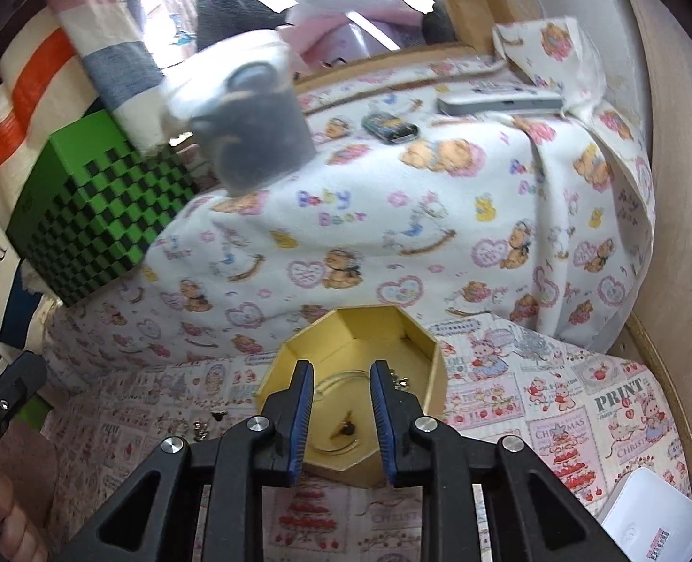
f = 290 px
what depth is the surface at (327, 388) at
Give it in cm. Close to 21.3 cm.
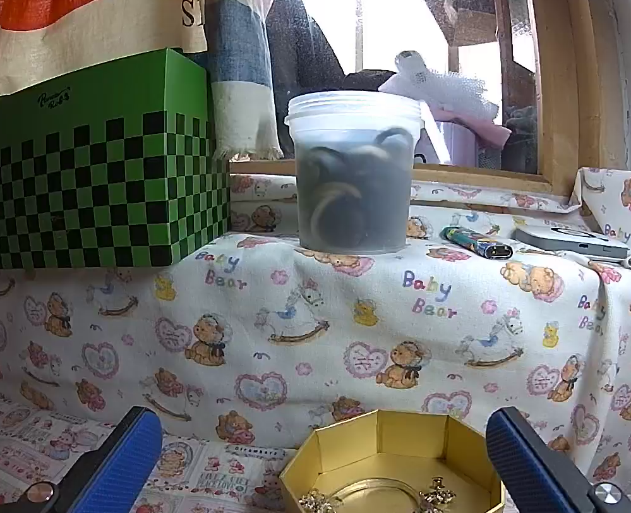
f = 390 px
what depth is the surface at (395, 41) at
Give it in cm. Close to 50.7 cm.
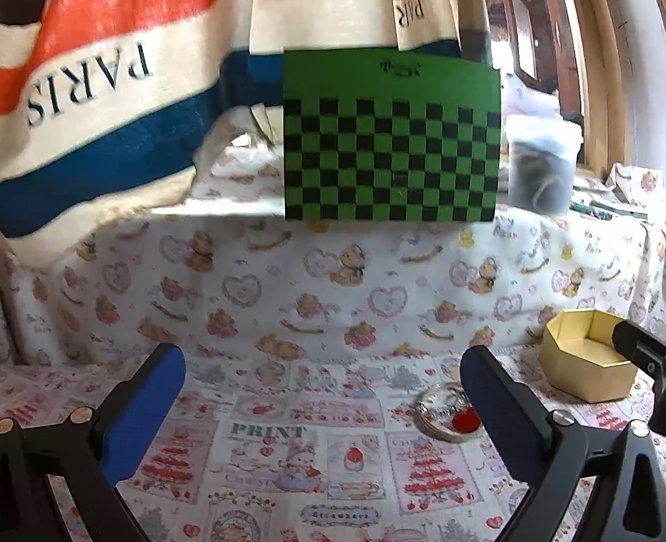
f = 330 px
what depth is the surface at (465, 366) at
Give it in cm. Close to 10.5 cm.
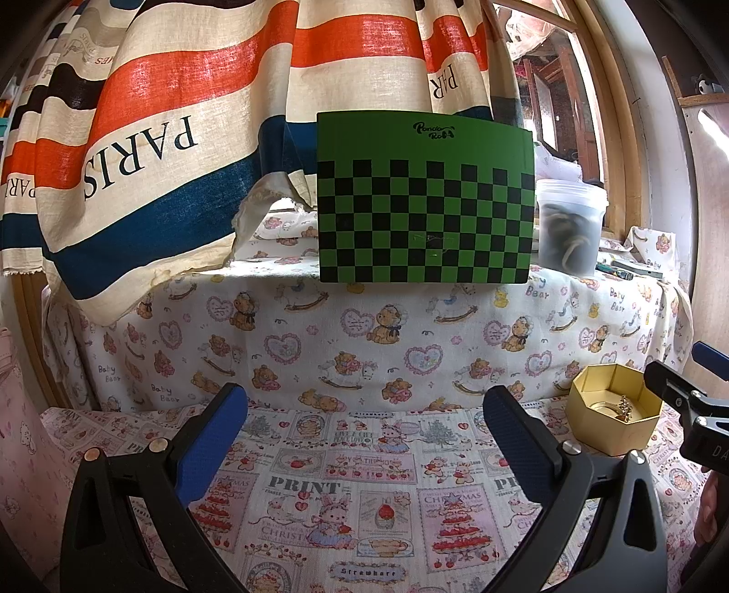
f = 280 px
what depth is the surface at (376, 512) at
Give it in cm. Close to 15.4 cm.
